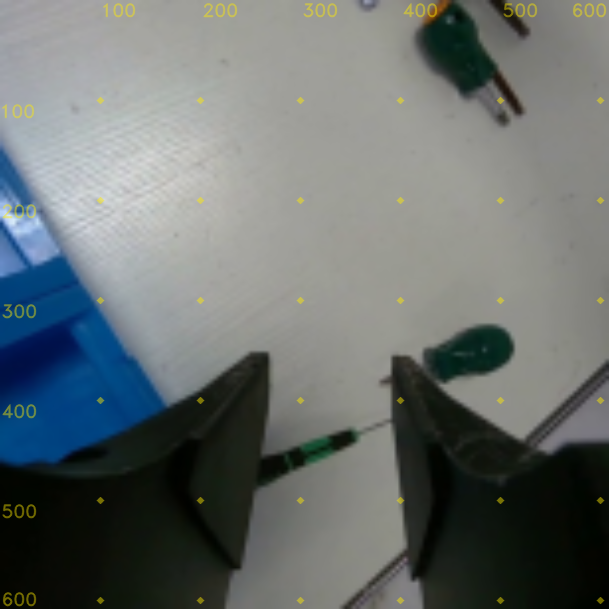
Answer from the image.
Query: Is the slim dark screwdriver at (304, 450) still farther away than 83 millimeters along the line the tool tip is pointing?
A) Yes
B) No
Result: B)
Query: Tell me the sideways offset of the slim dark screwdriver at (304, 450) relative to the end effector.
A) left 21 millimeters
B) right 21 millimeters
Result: A)
